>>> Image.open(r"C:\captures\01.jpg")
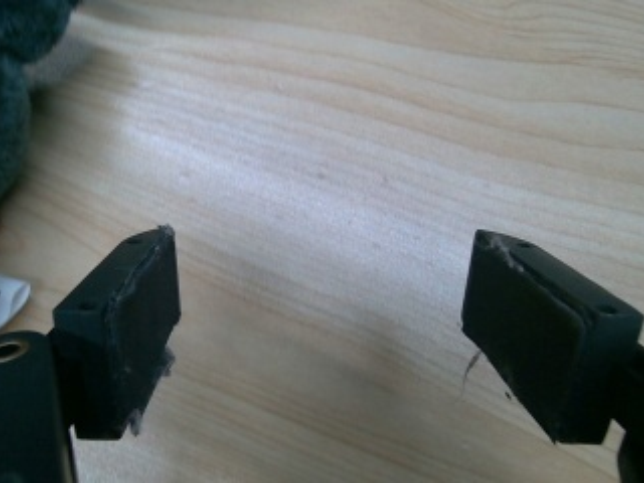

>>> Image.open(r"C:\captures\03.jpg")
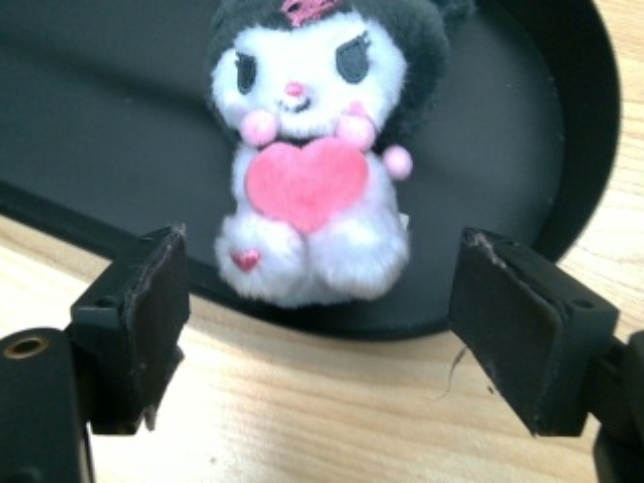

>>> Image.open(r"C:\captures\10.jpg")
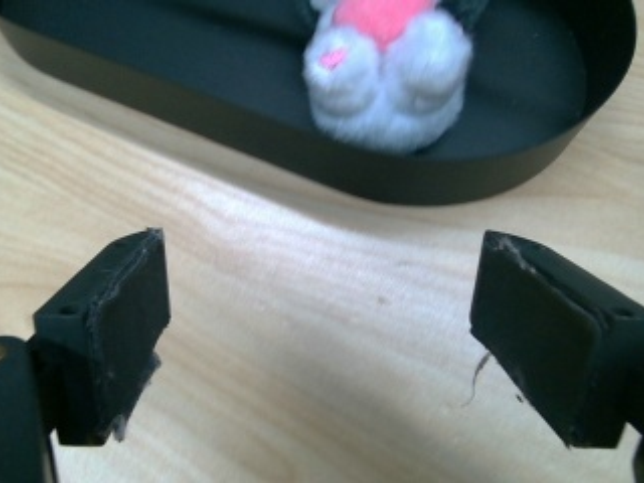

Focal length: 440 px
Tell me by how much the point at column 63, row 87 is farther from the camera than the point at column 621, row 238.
2.8 cm
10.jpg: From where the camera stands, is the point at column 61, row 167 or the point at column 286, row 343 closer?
the point at column 286, row 343
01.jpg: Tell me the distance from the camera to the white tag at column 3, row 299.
10.5 cm
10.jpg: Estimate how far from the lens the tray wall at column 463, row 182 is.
15.2 cm
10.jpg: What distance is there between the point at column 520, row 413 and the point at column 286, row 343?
7.4 cm
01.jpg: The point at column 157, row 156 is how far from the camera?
13.2 cm
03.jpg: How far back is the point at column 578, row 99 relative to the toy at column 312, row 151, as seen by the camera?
3.9 cm
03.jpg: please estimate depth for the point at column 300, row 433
14.9 cm
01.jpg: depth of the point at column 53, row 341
6.4 cm
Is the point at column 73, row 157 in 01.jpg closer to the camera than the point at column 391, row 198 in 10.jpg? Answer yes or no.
yes
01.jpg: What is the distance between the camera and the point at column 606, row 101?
16.1 cm
